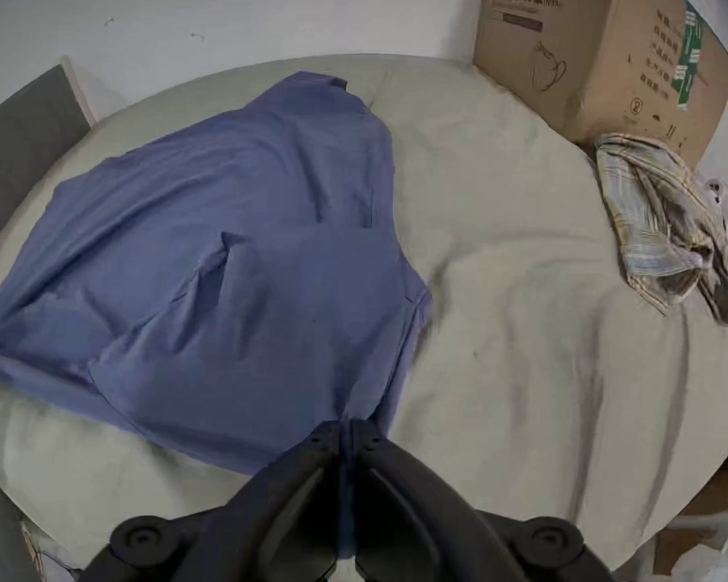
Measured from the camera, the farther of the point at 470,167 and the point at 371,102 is the point at 371,102.
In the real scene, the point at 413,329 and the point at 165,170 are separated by 14.3 inches, point to point.
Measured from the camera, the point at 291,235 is 9.0 inches away.
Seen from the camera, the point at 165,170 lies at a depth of 11.5 inches.
